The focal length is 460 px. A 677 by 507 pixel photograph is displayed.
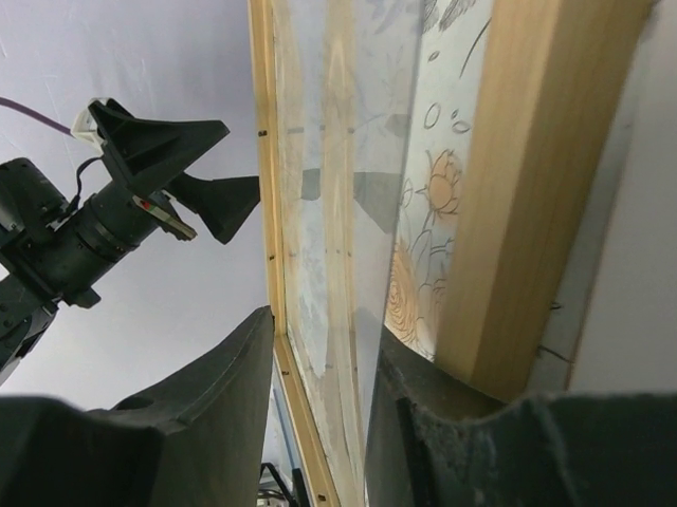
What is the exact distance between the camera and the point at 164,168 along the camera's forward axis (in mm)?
333

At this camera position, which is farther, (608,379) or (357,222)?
(357,222)

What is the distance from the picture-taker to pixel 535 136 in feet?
0.24

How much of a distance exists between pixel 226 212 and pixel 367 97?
0.926 ft

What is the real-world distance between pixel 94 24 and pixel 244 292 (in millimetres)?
372

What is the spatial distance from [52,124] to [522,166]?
55.3 centimetres

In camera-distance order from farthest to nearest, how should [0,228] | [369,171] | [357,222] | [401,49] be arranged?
[0,228] → [357,222] → [369,171] → [401,49]

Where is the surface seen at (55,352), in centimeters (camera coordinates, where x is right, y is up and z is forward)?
(-40.0, -14.0, 62.0)

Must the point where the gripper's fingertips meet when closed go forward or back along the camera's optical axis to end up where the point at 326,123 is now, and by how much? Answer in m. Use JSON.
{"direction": "forward", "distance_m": 0.084}

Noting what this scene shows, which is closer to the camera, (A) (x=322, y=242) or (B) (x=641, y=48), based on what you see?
(B) (x=641, y=48)

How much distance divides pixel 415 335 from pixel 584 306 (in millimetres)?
81

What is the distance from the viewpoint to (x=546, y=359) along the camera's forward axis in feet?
0.31

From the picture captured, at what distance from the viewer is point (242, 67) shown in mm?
516

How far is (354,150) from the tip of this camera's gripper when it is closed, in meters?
0.08

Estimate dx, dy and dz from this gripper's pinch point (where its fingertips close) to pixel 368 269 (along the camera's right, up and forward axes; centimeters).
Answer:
(2.1, 1.3, 4.6)

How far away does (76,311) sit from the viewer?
1.968 feet

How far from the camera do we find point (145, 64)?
0.49 m

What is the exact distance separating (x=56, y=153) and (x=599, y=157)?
569 millimetres

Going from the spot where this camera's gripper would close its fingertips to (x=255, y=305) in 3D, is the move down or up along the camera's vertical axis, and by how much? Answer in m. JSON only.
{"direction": "down", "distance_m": 0.058}

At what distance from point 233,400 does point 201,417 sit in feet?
0.06

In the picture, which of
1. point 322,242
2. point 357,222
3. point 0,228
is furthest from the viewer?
point 0,228

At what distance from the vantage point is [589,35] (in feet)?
0.22

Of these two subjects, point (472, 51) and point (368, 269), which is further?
point (368, 269)

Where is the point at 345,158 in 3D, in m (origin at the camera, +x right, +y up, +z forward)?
(0.003, 0.043, 0.211)

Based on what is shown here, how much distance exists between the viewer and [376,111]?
0.548ft

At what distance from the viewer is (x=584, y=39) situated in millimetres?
67

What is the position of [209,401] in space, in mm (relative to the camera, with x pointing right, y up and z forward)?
(-21, -24, 72)
